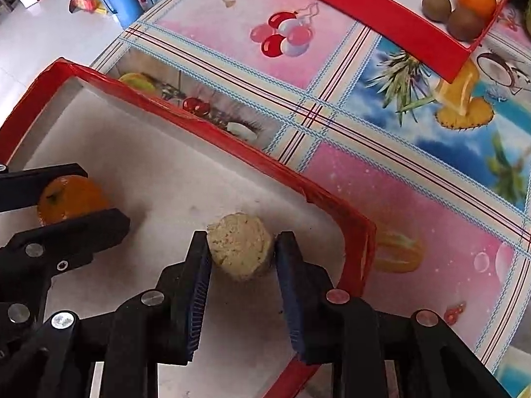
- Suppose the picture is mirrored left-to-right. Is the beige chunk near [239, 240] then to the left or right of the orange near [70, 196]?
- Left
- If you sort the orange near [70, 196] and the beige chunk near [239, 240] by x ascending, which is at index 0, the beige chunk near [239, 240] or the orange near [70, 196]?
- The orange
